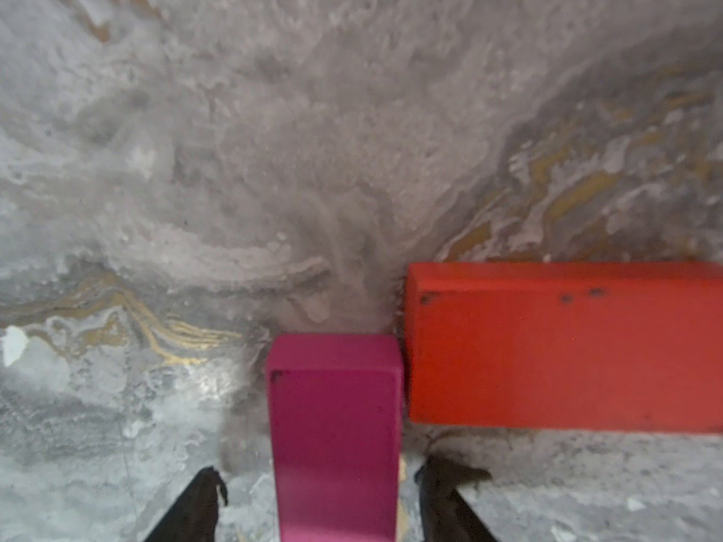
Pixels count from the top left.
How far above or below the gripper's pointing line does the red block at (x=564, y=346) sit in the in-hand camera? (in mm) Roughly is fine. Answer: Up by 49mm.
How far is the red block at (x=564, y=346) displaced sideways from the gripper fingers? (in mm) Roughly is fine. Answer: Right by 44mm.
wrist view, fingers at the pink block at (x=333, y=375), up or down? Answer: Up.
